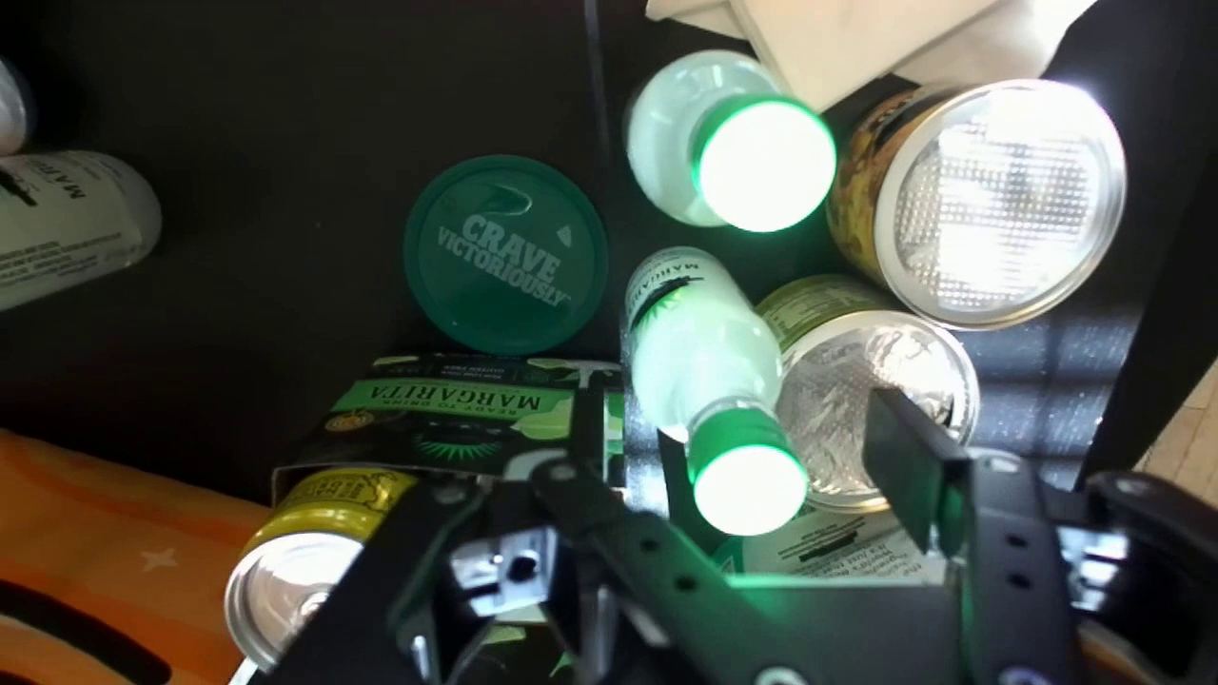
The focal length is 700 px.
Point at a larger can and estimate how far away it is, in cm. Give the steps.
Pixel: (978, 186)
Endpoints: (968, 87), (987, 327)
Size in pixels = sqrt((987 - 968)^2 + (327 - 87)^2) = 241 px
Actual size: about 8.5 cm
Distance from the camera = focal length * actual size / size in pixels = 700 * 8.5 / 241 = 24.7 cm
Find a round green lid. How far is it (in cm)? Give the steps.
Pixel: (505, 250)
Endpoints: (403, 254), (606, 254)
Size in pixels = 606 - 403 = 203 px
Actual size: about 8.7 cm
Distance from the camera = focal length * actual size / size in pixels = 700 * 8.7 / 203 = 30.0 cm
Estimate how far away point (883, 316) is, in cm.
25.7
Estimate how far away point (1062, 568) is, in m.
0.090
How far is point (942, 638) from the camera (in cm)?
8.6
